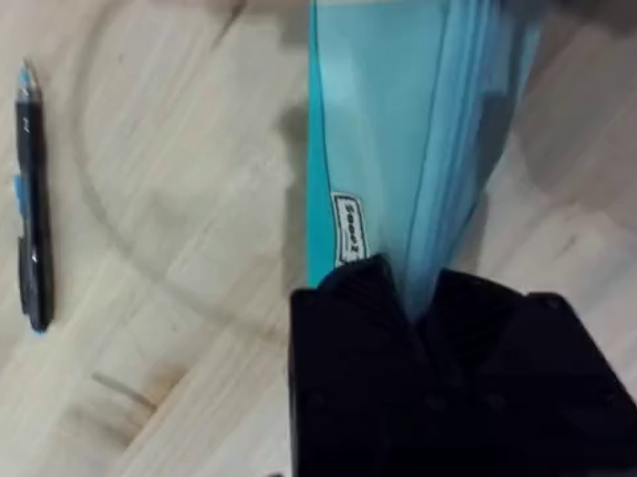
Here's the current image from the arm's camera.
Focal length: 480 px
Estimate the distance between the camera and the pen @ (31, 211). Give it in centimeters. Roughly is fine. 26 cm
how long the pen @ (31, 211) in real life
Give it in centimeters. Roughly is fine. 15 cm
